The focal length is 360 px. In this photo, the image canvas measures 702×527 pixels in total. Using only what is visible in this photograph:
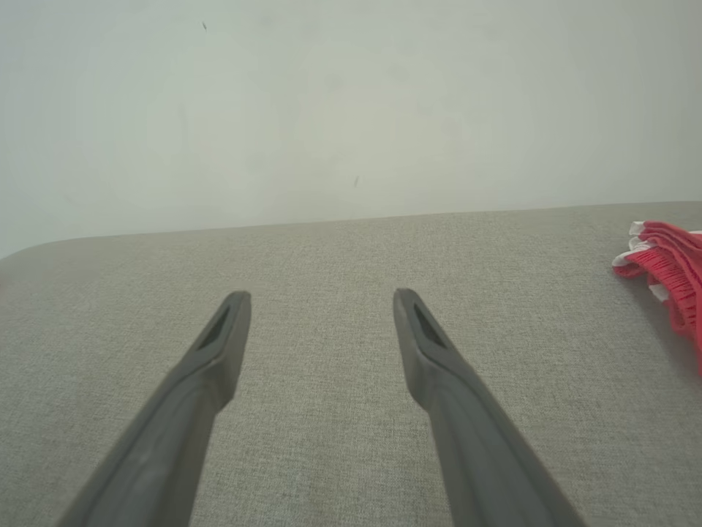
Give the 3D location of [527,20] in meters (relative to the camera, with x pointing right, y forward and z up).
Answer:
(0.214, 0.455, 0.294)

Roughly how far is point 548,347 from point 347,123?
0.432 meters

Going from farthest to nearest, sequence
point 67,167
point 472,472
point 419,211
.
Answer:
point 67,167 → point 419,211 → point 472,472

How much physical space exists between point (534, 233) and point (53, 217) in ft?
2.898

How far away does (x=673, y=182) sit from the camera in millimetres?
508

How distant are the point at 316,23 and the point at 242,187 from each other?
10.51 inches

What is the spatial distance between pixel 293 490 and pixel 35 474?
16.7 centimetres

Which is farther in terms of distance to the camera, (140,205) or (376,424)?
(140,205)

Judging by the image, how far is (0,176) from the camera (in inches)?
27.14

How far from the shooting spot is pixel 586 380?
202 millimetres

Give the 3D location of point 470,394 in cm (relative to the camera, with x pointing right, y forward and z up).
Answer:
(2.5, 7.2, -2.7)

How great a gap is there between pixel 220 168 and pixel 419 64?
1.142 feet

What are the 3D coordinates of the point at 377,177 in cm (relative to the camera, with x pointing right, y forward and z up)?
(4.1, 57.5, 13.5)

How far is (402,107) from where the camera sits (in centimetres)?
52.3

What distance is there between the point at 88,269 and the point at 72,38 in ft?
1.310

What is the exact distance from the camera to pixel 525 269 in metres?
0.298

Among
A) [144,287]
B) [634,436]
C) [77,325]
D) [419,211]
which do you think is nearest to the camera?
[634,436]

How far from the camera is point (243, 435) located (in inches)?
7.85

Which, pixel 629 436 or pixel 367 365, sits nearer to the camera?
pixel 629 436

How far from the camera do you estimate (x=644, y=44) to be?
1.462 feet

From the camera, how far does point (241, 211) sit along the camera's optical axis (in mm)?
642

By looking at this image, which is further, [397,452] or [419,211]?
[419,211]

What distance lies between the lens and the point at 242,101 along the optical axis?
55.2 cm
